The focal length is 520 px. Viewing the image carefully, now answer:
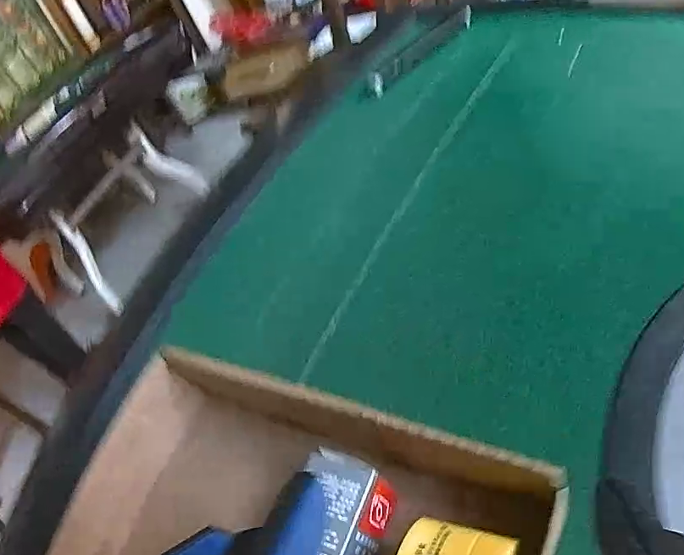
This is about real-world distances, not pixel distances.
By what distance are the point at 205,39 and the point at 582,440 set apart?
9.588 ft

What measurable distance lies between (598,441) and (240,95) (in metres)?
2.70

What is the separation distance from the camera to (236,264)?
1.115 feet

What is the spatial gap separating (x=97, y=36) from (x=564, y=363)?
347.4 cm

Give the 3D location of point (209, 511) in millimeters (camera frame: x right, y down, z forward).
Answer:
(-66, 105, 221)

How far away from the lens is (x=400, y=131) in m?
0.37

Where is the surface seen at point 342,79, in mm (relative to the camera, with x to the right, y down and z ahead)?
(-7, -186, 466)

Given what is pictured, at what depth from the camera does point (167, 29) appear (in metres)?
1.55

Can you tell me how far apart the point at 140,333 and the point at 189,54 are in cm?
160.2

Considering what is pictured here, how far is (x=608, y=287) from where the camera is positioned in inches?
8.22

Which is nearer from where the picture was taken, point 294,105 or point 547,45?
point 547,45

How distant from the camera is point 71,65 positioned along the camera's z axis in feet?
8.82

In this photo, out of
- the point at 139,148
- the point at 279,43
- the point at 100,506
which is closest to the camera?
the point at 100,506

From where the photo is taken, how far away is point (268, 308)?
295mm

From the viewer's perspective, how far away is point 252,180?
1.297ft

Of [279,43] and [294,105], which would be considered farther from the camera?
[279,43]

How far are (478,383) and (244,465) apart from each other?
0.374ft

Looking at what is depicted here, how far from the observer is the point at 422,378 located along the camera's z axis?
0.22 meters

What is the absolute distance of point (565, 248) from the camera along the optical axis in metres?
0.23

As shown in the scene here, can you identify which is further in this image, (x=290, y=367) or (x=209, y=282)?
(x=209, y=282)

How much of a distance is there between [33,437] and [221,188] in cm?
178.5

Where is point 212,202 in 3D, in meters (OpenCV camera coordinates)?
(-0.105, -0.060, 0.405)

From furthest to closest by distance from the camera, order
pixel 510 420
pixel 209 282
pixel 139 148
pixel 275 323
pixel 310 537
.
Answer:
pixel 139 148 → pixel 209 282 → pixel 275 323 → pixel 510 420 → pixel 310 537
